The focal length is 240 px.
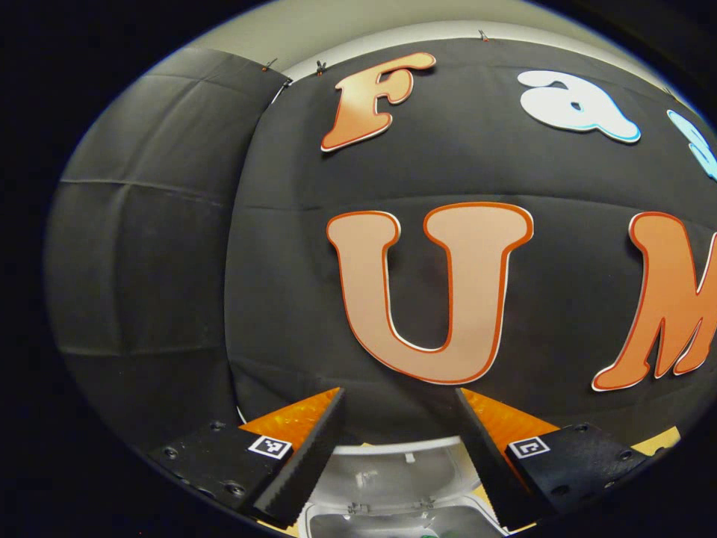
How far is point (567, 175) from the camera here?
0.765ft

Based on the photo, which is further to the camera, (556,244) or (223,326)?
(223,326)

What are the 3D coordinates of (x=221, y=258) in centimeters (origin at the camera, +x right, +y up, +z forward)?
(-40.4, 3.4, 61.9)

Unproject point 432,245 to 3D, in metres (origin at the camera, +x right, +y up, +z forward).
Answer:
(0.115, 0.043, 0.363)

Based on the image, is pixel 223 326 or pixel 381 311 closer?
pixel 381 311

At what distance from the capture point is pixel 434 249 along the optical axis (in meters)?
0.36

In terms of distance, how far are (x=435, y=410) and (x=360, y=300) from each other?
274 millimetres

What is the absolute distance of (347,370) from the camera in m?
0.45

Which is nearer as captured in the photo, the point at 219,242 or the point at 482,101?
the point at 482,101

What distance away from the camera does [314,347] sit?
19.47 inches

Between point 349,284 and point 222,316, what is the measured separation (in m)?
0.44

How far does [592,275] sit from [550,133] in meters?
0.28

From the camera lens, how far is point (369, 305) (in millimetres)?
418

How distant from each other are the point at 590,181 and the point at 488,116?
232 mm

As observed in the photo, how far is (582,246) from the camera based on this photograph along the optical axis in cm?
22.3

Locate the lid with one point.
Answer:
(399, 471)

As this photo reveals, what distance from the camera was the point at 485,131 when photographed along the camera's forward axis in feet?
1.04

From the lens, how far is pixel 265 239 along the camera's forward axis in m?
0.57
